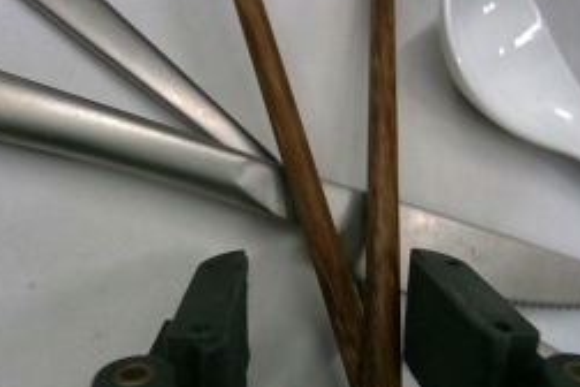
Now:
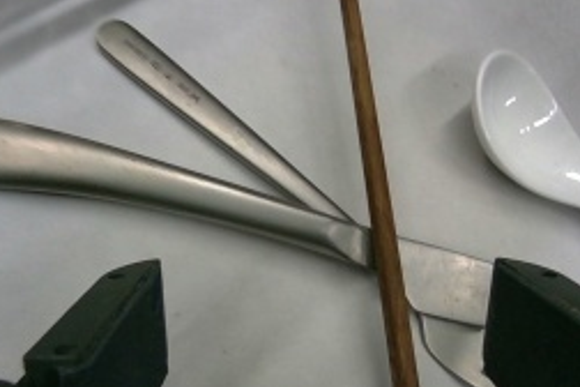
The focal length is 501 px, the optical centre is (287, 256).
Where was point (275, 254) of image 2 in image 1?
[174, 205]
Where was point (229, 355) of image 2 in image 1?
[105, 339]
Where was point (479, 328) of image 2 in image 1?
hidden
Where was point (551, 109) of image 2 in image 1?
[534, 23]
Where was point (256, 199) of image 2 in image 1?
[145, 129]
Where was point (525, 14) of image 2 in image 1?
out of view
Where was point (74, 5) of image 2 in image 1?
out of view
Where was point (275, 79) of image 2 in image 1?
out of view
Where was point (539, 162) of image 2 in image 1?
[519, 93]
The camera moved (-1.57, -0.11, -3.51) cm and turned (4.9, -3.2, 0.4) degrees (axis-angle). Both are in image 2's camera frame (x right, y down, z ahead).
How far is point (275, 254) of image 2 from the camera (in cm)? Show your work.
Same point in image 1: (174, 205)
Lens distortion: small
Corrected for the turn = (174, 205) rotated by (-4.9, 3.2, -0.4) degrees = (203, 249)
Disparity in x = 203 - 275 = -72 px
Pixels from centre = 203 - 287 = -84 px
Depth = (focal length * move right - pixels from centre * move ahead) / disparity = (501 * (-1.57) - (-84) * (-3.51)) / (-72) = (-786.57 - 294.84) / (-72) = -1081.41 / (-72) = 15.0 cm
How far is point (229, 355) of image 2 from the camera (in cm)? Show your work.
Same point in image 1: (105, 339)
Lens distortion: small
Corrected for the turn = (105, 339) rotated by (-4.9, 3.2, -0.4) degrees = (134, 383)
Disparity in x = 134 - 229 = -95 px
Pixels from centre = 134 - 287 = -153 px
Depth = (focal length * move right - pixels from centre * move ahead) / disparity = (501 * (-1.57) - (-153) * (-3.51)) / (-95) = (-786.57 - 537.03) / (-95) = -1323.6 / (-95) = 13.9 cm
